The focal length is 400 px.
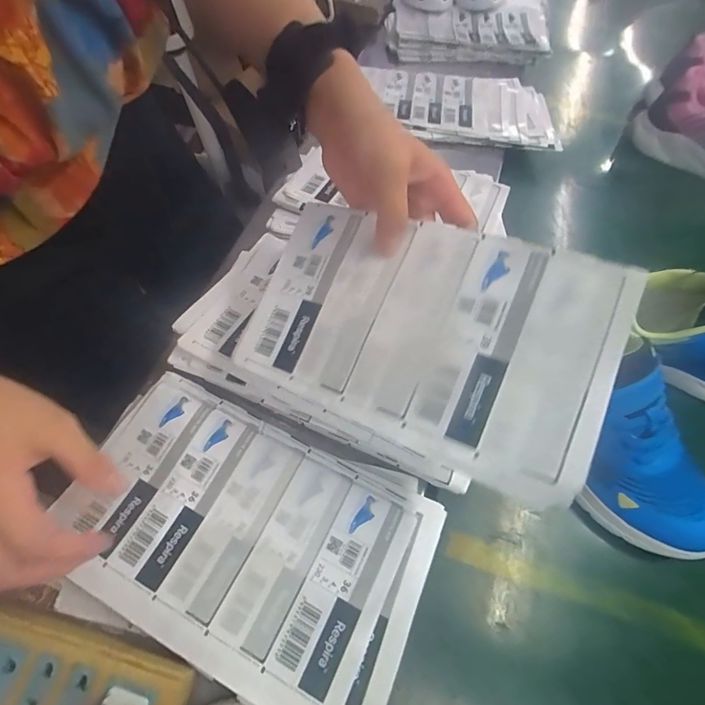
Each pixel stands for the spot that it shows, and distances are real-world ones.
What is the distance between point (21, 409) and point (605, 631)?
1.499 feet

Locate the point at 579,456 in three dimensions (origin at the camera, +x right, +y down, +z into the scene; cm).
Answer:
(12.1, 5.6, 21.3)

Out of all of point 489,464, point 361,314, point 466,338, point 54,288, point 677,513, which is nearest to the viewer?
point 489,464

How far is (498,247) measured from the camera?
257mm

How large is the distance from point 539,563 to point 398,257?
28.2cm

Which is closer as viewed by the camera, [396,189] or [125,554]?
[396,189]

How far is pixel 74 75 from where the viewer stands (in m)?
0.250

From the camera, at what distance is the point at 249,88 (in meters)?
0.293

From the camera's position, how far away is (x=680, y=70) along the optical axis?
586 mm

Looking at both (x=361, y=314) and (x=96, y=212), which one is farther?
(x=96, y=212)

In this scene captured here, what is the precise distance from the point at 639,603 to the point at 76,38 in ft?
1.881

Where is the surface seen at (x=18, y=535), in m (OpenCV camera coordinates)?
(-0.185, 0.101, 0.222)

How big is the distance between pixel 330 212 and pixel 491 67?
0.565 m

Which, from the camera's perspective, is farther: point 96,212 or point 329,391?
point 96,212

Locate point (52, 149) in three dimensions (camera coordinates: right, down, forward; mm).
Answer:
(-197, -133, 262)

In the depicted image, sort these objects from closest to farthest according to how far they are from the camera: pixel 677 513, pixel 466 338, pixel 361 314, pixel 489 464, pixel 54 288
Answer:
pixel 489 464 → pixel 466 338 → pixel 361 314 → pixel 677 513 → pixel 54 288

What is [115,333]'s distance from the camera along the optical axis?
43.5 cm

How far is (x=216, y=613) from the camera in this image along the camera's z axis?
26.8 centimetres

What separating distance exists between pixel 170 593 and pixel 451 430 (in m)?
0.221

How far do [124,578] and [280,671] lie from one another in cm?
12.4

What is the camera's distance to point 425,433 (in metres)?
0.230

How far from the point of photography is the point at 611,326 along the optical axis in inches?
9.06

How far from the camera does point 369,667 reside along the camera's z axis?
259mm
